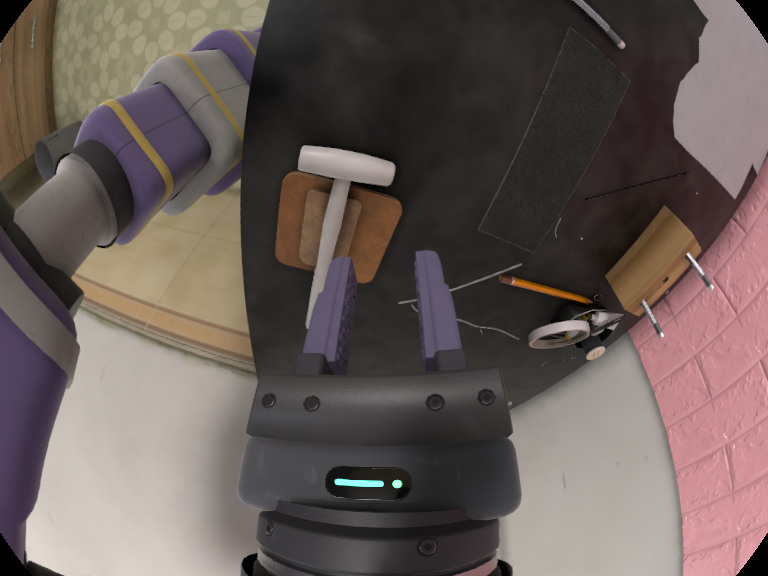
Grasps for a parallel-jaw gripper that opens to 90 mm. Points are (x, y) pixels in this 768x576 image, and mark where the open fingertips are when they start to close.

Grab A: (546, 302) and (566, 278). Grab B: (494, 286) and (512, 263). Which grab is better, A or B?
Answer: A

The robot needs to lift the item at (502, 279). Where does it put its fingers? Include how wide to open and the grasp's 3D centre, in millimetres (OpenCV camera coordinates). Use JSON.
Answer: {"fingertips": [[544, 300], [562, 280]], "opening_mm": 36, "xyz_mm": [199, 3, 281]}

